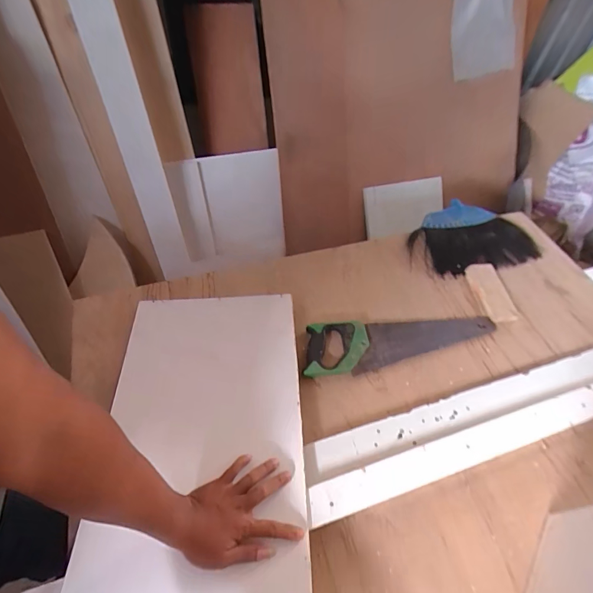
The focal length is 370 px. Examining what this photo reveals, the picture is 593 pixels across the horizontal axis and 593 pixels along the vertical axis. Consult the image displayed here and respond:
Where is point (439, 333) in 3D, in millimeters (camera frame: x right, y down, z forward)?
(303, 78, 778)

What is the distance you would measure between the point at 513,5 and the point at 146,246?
5.166 feet

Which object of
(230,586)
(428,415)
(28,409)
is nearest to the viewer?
(28,409)

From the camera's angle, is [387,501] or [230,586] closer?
[230,586]

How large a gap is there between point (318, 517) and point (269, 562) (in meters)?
0.091

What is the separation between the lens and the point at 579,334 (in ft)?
2.676

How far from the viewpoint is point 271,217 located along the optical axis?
143.0 cm

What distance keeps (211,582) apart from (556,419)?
624mm

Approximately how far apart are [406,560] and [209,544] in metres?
0.298

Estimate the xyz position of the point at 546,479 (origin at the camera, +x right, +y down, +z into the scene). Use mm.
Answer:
(426, 313, 626)

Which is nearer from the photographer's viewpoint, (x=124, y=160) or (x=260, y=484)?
(x=260, y=484)

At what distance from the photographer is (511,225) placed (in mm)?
949

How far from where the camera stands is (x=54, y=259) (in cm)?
114.7

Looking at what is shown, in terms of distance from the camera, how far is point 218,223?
1.519 meters

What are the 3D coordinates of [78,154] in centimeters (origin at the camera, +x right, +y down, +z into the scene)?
(-67.1, -43.6, 112.8)

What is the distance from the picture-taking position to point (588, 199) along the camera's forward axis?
1.675 m

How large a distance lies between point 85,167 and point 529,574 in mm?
1430

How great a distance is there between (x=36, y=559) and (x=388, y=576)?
0.555 meters

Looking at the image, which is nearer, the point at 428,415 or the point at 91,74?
the point at 428,415

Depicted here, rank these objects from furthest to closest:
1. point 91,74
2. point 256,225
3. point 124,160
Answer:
point 256,225, point 124,160, point 91,74

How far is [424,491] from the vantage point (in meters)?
0.604

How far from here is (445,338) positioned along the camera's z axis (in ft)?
2.536

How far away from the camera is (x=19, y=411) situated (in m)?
0.292
